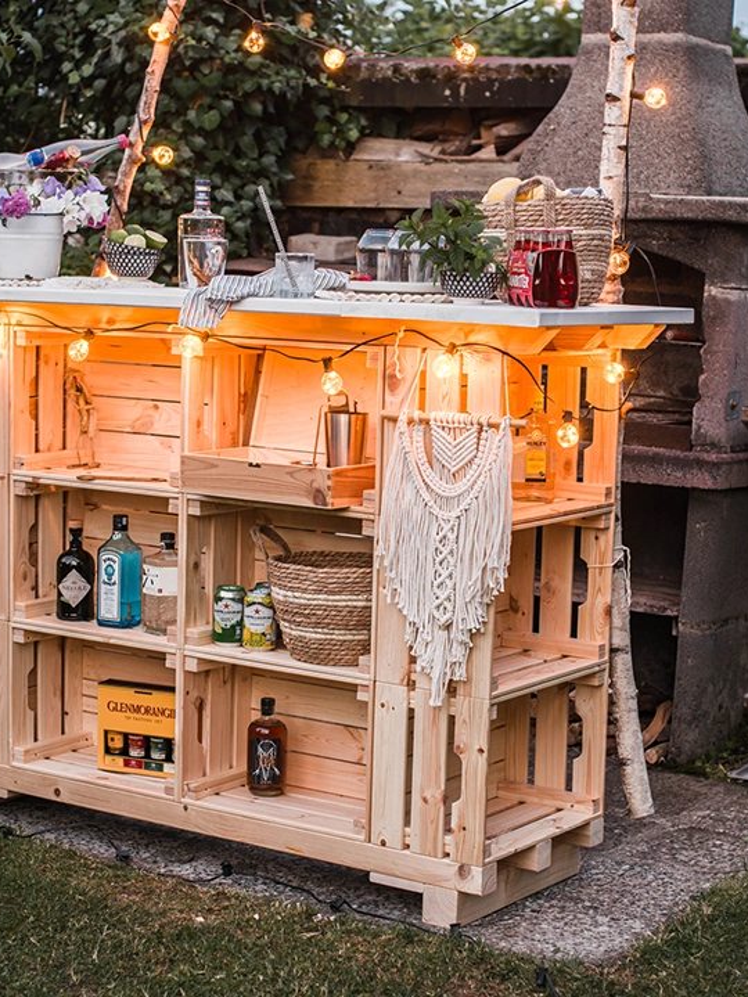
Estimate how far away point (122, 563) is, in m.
4.48
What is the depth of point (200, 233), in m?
4.18
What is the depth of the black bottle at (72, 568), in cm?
456.6
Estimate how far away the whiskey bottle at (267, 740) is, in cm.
434.0
